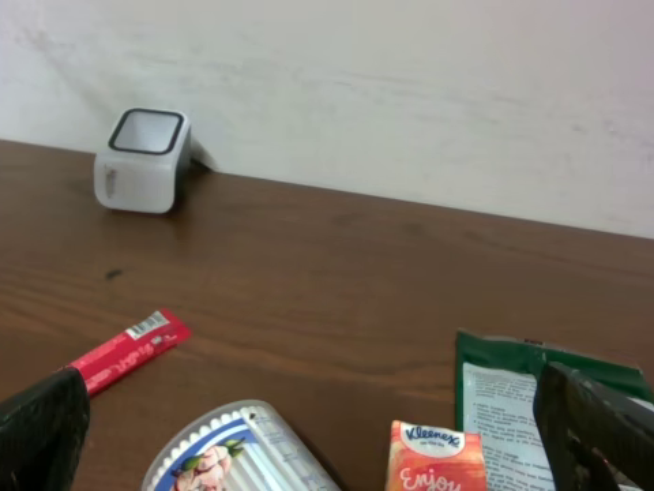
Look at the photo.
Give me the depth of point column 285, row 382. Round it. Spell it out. Thirty-two centimetres
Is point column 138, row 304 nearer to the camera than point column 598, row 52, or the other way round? Point column 138, row 304
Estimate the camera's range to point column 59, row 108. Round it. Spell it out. Fifty-nine centimetres
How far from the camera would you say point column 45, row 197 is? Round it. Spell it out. Forty-nine centimetres
